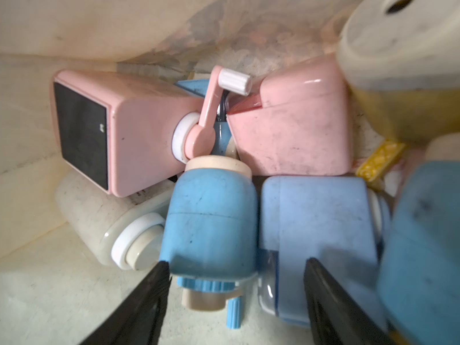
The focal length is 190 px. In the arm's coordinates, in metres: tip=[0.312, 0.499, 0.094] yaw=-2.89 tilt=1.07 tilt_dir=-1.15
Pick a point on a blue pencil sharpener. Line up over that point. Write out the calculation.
Blue pencil sharpener: at (210, 220)
Spot straight below the gripper: (239, 276)
Error right in the picture ≈ -0.013 m
Error up in the picture ≈ 0.025 m
Picture right, in the arm's axes = (cos(yaw), sin(yaw)) = (cos(-2.89), sin(-2.89)) = (-0.969, -0.249)
Picture up, in the arm's axes = (-sin(yaw), cos(yaw)) = (0.249, -0.969)
Move = error right · picture right + error up · picture up = -0.013 · (-0.969, -0.249) + 0.025 · (0.249, -0.969) = (0.019, -0.021) m
Goal = tip + move = (0.312, 0.499) + (0.019, -0.021) = (0.331, 0.478) m
Distance to move = √(0.019² + (-0.021)²) = 0.028 m
Lined up already (within 0.02 m)? 0.028 ≥ 0.02, so no
